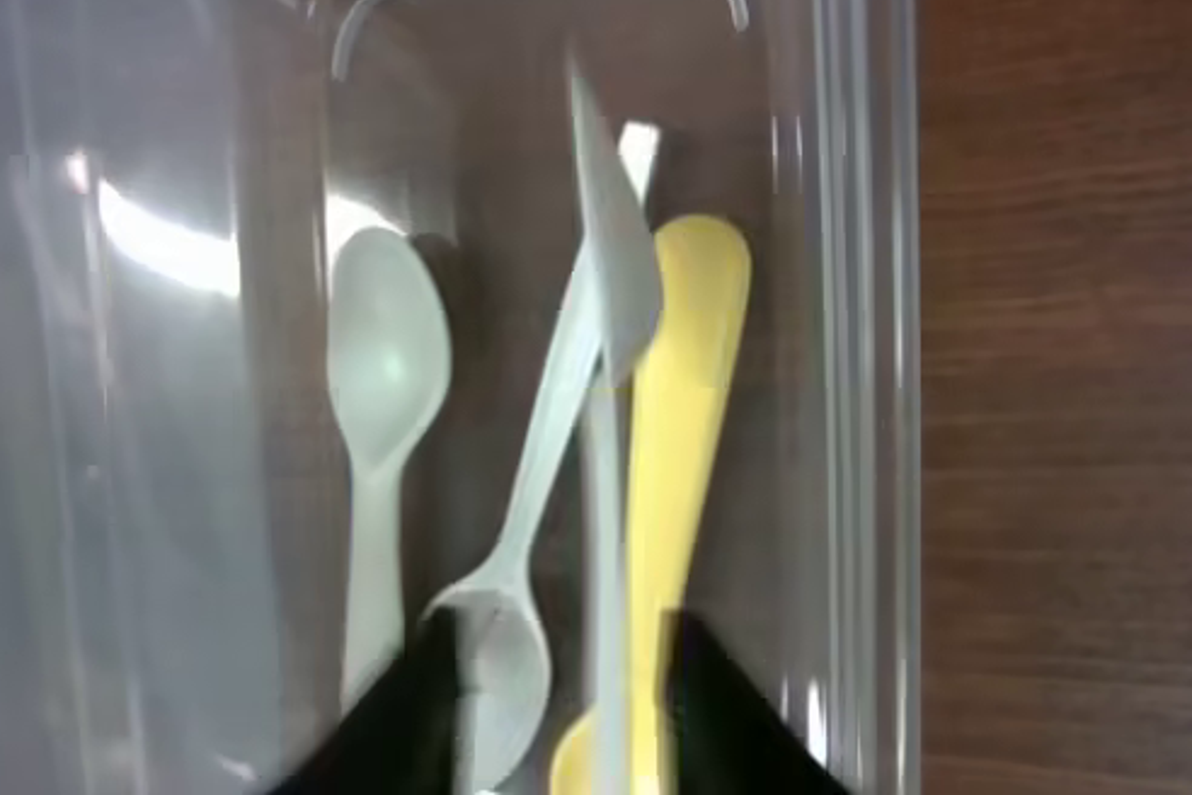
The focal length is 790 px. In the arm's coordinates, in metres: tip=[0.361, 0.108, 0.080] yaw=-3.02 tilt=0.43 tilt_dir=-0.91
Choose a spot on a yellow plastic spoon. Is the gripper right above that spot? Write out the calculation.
Yellow plastic spoon: at (686, 410)
Where the gripper would land: (648, 496)
Offset right in the image ≈ 0.008 m
Offset up in the image ≈ 0.019 m
Image right, in the arm's axes = (cos(yaw), sin(yaw)) = (cos(-3.02), sin(-3.02)) = (-0.993, -0.121)
Image up, in the arm's axes = (-sin(yaw), cos(yaw)) = (0.121, -0.993)
Move = offset right × image right + offset up × image up = 0.008 × (-0.993, -0.121) + 0.019 × (0.121, -0.993) = (-0.006, -0.020) m
Goal = tip + move = (0.361, 0.108) + (-0.006, -0.020) = (0.355, 0.088) m
Distance to move = √((-0.006)² + (-0.020)²) = 0.021 m
Lined up (within 0.02 m)? 0.021 ≥ 0.02, so no
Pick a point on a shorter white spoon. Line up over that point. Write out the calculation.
Shorter white spoon: at (384, 359)
Where the gripper would land: (648, 496)
Offset right in the image ≈ -0.062 m
Offset up in the image ≈ 0.028 m
Image right, in the arm's axes = (cos(yaw), sin(yaw)) = (cos(-3.02), sin(-3.02)) = (-0.993, -0.121)
Image up, in the arm's axes = (-sin(yaw), cos(yaw)) = (0.121, -0.993)
Move = offset right × image right + offset up × image up = -0.062 × (-0.993, -0.121) + 0.028 × (0.121, -0.993) = (0.065, -0.020) m
Goal = tip + move = (0.361, 0.108) + (0.065, -0.020) = (0.426, 0.088) m
Distance to move = √(0.065² + (-0.020)²) = 0.068 m
Lined up before the move (within 0.02 m)? 0.068 ≥ 0.02, so no
